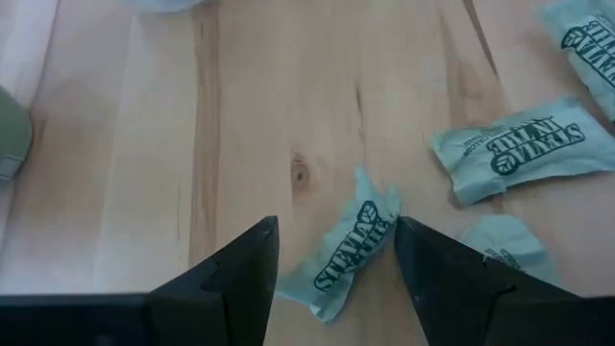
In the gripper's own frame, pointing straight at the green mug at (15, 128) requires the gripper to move up.
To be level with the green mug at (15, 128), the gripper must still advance 53 millimetres.
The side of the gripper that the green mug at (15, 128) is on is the left.
